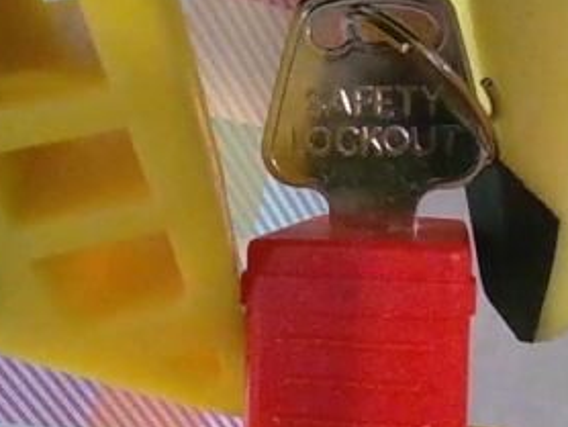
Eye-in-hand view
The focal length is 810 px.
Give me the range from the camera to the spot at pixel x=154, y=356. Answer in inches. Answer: 2.9 in
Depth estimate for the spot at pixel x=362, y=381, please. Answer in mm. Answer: 68 mm
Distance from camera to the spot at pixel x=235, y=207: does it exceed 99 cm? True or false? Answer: false
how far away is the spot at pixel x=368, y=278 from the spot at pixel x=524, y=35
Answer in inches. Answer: 1.0 in
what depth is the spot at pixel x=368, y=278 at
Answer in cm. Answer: 6.7 cm
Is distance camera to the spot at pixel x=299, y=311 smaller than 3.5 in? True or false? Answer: true
